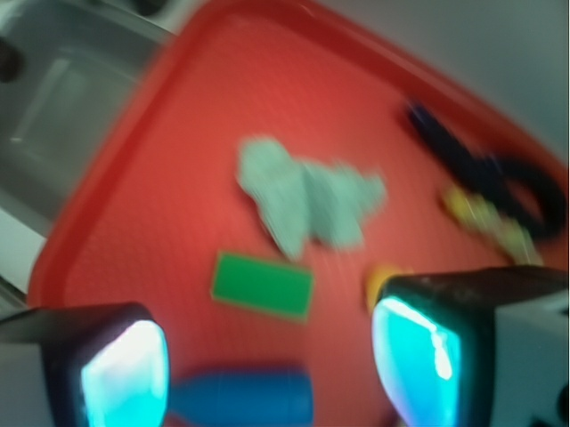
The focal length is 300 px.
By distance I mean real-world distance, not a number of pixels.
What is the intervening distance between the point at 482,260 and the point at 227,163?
196 mm

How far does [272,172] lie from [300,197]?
26mm

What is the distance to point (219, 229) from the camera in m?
0.204

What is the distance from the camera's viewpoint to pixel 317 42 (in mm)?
218

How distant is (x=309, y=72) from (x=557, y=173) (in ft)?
0.689

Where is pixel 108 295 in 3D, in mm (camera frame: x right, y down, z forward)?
(-112, 54, 197)

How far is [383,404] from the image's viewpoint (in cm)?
19.2

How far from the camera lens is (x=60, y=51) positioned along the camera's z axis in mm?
232

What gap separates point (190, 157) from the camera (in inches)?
8.23

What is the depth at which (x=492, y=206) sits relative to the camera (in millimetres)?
203

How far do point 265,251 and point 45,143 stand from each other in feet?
0.644

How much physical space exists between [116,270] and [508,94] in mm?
330

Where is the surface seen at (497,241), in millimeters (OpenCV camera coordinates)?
(163, 17, 202)

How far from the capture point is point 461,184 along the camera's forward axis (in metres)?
0.210

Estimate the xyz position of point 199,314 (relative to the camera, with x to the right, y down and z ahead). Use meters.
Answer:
(-0.048, 0.065, 0.196)

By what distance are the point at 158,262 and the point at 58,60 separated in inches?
7.83

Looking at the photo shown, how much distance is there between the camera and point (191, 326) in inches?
7.69

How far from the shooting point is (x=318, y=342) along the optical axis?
0.642 ft
